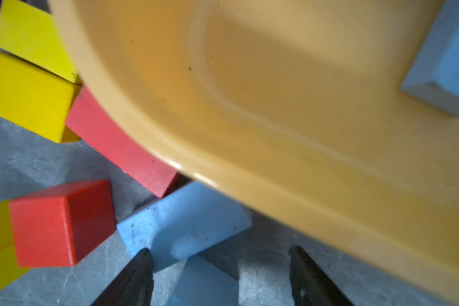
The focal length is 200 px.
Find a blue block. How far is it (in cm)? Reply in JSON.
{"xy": [195, 218], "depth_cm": 9.3}
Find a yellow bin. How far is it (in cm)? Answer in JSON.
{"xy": [246, 62], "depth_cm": 9.7}
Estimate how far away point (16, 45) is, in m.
0.102
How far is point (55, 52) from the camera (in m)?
0.100
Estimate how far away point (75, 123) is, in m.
0.098
